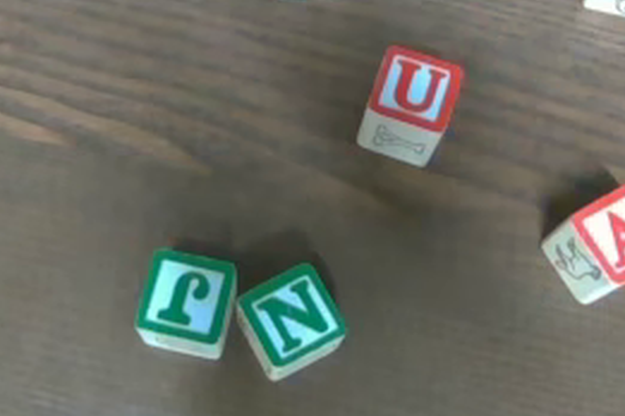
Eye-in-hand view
<question>How wide is the green cube at (286, 312) where the fingers would close on it?
Options: 0.03 metres | 0.06 metres</question>
<answer>0.03 metres</answer>
<question>How far does the camera sit from the green cube at (286, 312)?
Options: 0.17 metres | 0.27 metres | 0.10 metres</question>
<answer>0.27 metres</answer>
